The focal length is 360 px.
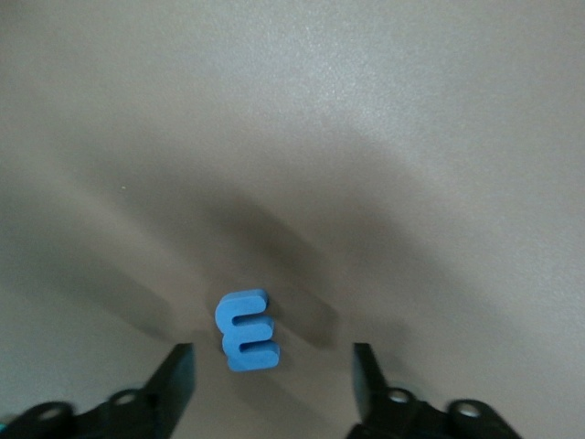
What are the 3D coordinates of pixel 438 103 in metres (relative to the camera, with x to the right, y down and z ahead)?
(0.055, -0.046, 0.137)

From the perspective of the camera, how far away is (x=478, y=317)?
6.22 inches

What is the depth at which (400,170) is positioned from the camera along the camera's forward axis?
14.4 cm

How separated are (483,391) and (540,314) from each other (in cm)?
4.6

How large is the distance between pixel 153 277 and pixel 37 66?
9.8cm

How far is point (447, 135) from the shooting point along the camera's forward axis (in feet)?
0.46

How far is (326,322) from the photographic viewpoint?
0.16 metres

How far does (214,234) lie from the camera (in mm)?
155

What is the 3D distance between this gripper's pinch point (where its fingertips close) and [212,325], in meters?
0.03

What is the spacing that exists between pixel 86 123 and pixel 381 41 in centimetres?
12.3

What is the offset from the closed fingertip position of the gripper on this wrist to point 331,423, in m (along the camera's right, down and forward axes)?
(0.028, 0.038, 0.012)

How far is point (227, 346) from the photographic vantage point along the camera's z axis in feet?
0.53

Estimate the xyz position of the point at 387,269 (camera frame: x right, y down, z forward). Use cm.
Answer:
(4.0, 2.0, 15.5)

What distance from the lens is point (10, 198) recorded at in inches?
6.13

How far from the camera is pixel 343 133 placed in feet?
0.46

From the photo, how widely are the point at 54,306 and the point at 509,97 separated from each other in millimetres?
219

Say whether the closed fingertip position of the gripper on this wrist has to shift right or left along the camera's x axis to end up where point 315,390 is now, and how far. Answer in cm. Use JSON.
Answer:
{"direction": "right", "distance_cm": 2.0}

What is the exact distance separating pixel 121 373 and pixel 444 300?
0.525ft

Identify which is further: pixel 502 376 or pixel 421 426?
pixel 502 376

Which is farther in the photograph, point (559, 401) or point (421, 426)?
point (559, 401)

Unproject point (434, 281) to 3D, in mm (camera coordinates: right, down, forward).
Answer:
(61, 25, 155)

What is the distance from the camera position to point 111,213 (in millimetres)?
155

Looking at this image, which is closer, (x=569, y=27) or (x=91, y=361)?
(x=569, y=27)

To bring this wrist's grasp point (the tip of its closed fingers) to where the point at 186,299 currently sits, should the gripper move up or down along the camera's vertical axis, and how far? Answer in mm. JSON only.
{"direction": "up", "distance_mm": 27}

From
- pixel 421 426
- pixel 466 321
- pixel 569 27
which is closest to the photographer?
pixel 421 426

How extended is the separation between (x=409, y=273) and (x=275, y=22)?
0.12 meters

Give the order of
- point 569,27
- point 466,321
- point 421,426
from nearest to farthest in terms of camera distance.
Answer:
point 421,426 < point 569,27 < point 466,321
